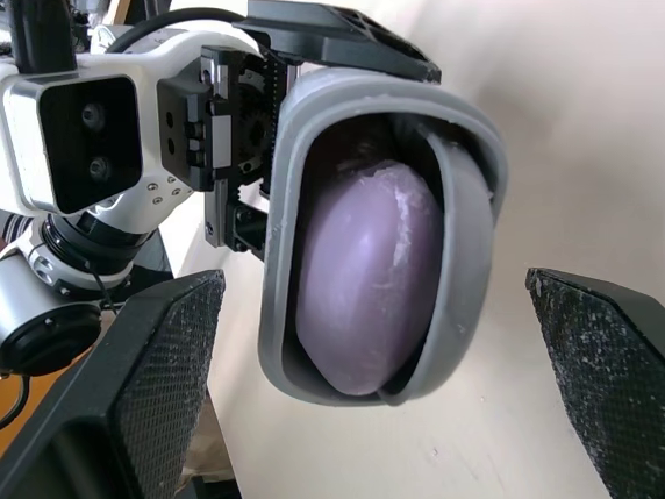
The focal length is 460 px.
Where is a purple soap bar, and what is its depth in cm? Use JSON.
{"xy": [374, 229], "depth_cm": 7.3}
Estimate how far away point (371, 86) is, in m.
0.079
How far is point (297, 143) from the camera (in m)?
0.079
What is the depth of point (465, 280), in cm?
7.6
